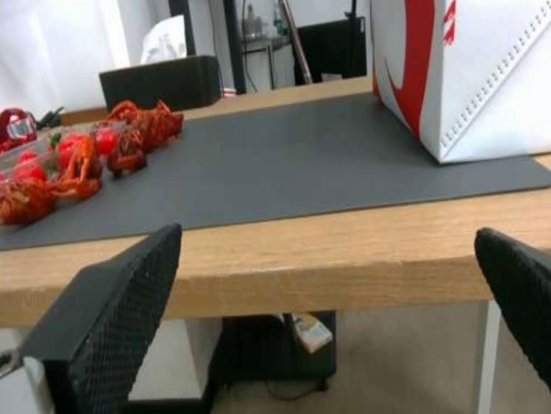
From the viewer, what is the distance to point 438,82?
0.250 metres

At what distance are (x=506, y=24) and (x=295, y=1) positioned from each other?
276.1 centimetres

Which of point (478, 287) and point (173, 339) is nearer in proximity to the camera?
point (478, 287)

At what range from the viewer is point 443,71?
9.57 inches

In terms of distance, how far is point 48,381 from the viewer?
7.1 centimetres

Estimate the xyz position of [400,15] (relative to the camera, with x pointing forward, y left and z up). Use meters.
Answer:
(0.308, -0.110, 0.125)

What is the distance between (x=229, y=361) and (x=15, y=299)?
1164 millimetres

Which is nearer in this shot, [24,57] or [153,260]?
[153,260]

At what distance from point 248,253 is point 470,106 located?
0.177 m

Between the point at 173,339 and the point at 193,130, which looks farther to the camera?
the point at 173,339

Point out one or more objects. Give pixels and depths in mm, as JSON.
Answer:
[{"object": "red-and-white takeout bag", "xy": [530, 49], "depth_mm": 236}]

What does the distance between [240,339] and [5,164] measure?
3.575 ft

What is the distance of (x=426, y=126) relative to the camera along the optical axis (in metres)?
0.275

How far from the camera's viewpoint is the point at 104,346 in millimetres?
79

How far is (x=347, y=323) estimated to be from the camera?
145.2 centimetres

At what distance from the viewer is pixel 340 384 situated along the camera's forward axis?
121.8 centimetres

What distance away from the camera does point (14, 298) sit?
8.60 inches

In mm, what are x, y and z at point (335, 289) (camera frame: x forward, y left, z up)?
(178, -30, -31)
